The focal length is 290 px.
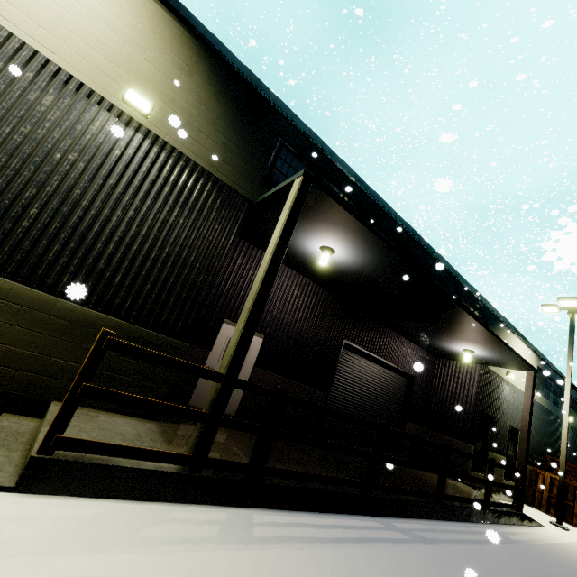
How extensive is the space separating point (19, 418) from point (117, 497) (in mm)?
2238

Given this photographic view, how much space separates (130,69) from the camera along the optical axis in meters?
5.42

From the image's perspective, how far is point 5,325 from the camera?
4316 millimetres

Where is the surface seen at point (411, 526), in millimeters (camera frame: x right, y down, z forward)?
(2513, 4869, 5891)

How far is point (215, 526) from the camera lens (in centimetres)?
352

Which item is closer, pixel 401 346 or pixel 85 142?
pixel 85 142

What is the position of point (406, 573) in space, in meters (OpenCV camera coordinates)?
(1.46, 3.54, 3.58)

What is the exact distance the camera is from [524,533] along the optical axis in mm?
8820

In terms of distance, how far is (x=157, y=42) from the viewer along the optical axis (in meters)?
5.71

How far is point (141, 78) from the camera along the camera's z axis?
5.52 meters

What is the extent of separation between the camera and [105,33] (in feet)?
17.1

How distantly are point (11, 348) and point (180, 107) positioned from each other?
5252mm

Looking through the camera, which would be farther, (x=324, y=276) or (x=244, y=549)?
(x=324, y=276)

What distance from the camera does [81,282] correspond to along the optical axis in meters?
4.86

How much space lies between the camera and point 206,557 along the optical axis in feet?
8.58

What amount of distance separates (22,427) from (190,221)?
13.7ft

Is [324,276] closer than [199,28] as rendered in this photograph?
No

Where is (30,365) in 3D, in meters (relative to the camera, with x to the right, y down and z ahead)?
(-3.98, 1.19, 4.45)

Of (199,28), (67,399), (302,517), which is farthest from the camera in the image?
(199,28)

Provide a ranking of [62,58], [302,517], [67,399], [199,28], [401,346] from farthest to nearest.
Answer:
[401,346]
[199,28]
[62,58]
[302,517]
[67,399]

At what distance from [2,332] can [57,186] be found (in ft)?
7.93

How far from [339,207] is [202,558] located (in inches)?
210

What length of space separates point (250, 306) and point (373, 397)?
32.2 ft
